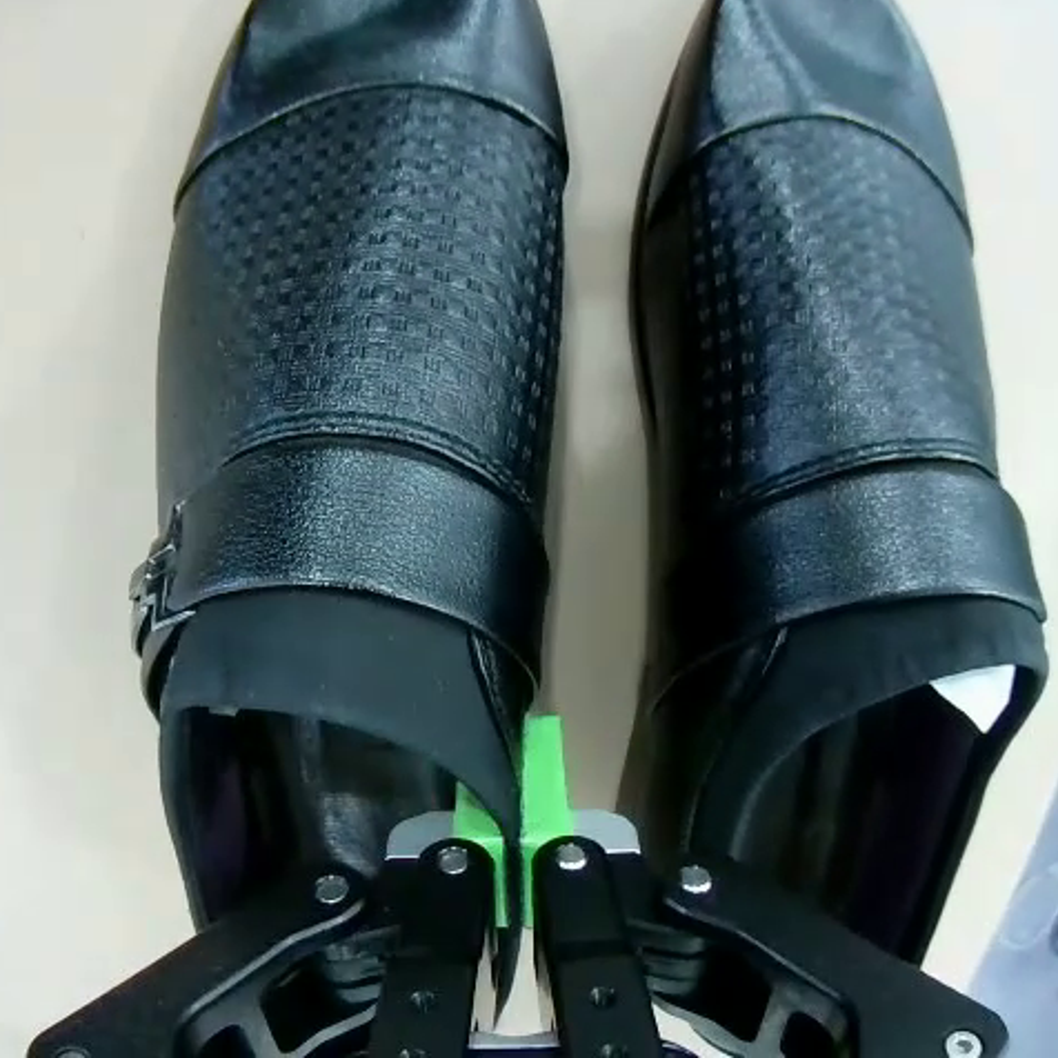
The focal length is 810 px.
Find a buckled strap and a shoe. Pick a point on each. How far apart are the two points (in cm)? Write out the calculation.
Buckled strap: at (925, 530), depth ~ 11.7 cm
Shoe: at (341, 585), depth ~ 10.9 cm
Difference across the image ~ 9.0 cm
Depth difference = 11.7 - 10.9 = 0.8 cm
Distance = sqrt(difference across the image**2 + depth difference**2) = sqrt(9.0**2 + 0.8**2) = 9.0 cm
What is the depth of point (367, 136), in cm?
13.5
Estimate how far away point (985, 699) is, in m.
0.113
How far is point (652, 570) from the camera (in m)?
0.206
